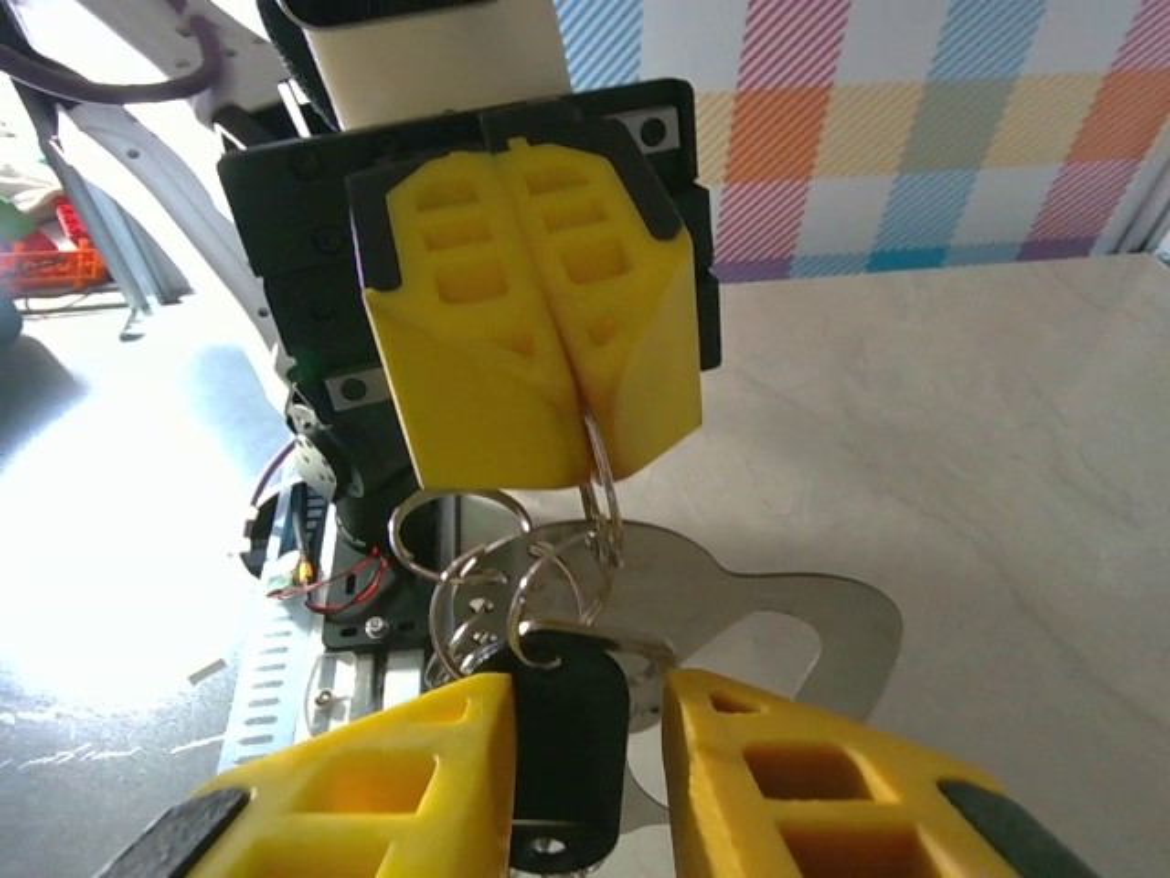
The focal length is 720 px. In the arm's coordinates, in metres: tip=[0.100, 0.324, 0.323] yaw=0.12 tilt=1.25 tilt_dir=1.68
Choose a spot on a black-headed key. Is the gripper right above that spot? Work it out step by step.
Black-headed key: pixel (567, 732)
Where the gripper would land: (586, 733)
Offset right in the picture: about -0.003 m
Offset up in the picture: about 0.000 m
Picture right, in the arm's axes = (cos(yaw), sin(yaw)) = (cos(0.12), sin(0.12)) = (0.993, 0.120)
Picture up, in the arm's axes = (-sin(yaw), cos(yaw)) = (-0.120, 0.993)
Move = offset right * picture right + offset up * picture up = -0.003 * (0.993, 0.120) + 0.000 * (-0.120, 0.993) = (-0.003, 0.000) m
Goal = tip + move = (0.100, 0.324) + (-0.003, 0.000) = (0.097, 0.324) m
Length of the move = sqrt((-0.003)^2 + 0.000^2) = 0.003 m
Lined up (within 0.02 m)? 0.003 < 0.02, so yes
